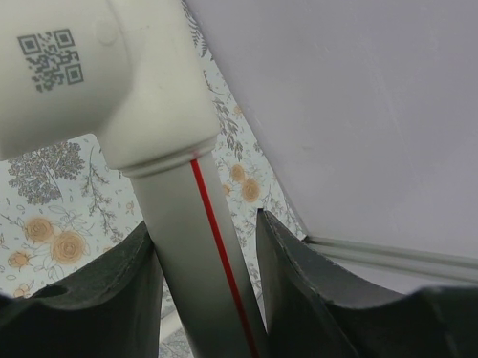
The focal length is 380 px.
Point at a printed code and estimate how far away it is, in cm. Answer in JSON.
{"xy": [52, 55], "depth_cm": 7.5}
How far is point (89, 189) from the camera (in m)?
0.474
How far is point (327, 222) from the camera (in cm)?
67.9
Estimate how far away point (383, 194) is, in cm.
55.5
